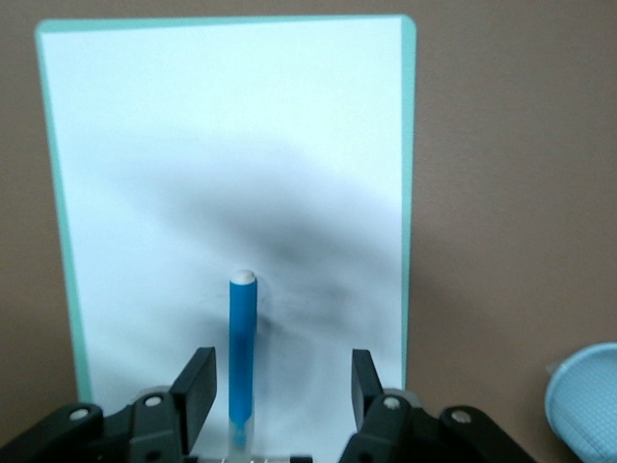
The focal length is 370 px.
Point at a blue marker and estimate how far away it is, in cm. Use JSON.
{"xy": [243, 285], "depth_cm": 22.9}
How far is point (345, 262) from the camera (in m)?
0.24
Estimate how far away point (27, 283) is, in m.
0.24
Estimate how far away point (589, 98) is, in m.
0.22
